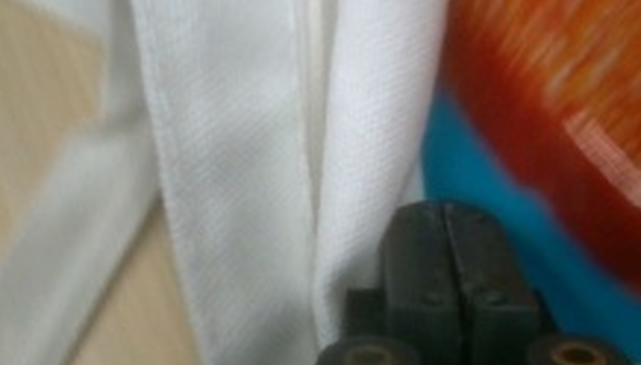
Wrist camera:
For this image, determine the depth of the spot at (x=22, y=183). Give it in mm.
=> Close to 165 millimeters.
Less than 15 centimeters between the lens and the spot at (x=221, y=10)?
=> Yep
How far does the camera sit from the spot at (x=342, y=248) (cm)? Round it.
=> Somewhere near 10 centimeters.
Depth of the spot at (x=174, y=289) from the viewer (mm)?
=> Around 154 millimeters.
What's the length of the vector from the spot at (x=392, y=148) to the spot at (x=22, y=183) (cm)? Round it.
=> Looks like 11 centimeters.
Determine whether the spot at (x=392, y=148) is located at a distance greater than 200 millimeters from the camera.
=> Nope
